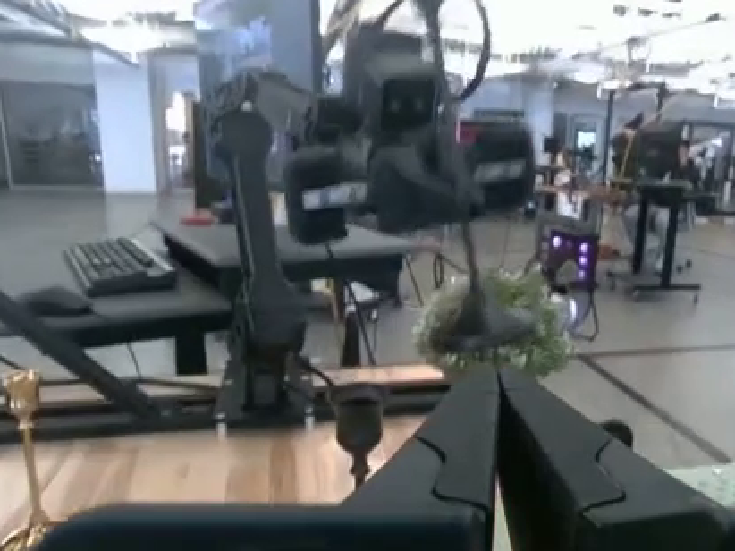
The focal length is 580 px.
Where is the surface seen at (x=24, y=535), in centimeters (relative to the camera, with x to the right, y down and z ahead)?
(-29.4, 22.6, 53.6)

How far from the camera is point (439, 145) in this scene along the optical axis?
38.1 cm

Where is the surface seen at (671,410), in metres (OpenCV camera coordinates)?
(1.382, 0.615, 2.483)

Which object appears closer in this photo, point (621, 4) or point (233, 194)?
point (233, 194)

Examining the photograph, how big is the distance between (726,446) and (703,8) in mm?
3776

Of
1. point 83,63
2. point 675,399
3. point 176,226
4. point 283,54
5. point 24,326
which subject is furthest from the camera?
point 83,63

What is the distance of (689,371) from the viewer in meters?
2.92

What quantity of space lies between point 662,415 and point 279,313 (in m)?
2.29

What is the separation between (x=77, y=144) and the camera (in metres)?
4.30

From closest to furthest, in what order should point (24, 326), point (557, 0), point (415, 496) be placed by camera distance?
point (415, 496)
point (24, 326)
point (557, 0)

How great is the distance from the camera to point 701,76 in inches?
177.05

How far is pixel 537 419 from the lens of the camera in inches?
3.07

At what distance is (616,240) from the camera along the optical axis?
470.4 centimetres

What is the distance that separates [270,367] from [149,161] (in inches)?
156.93

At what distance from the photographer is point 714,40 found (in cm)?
441.9

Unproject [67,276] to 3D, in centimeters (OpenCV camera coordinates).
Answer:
(-55.0, 0.3, 114.9)

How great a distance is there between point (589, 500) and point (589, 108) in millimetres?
5153

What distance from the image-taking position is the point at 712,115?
14.962 ft

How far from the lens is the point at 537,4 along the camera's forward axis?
14.966ft

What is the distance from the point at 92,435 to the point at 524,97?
15.158ft

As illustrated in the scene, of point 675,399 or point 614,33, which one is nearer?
point 675,399

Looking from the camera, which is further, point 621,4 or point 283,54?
point 621,4

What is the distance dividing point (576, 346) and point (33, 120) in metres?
3.91
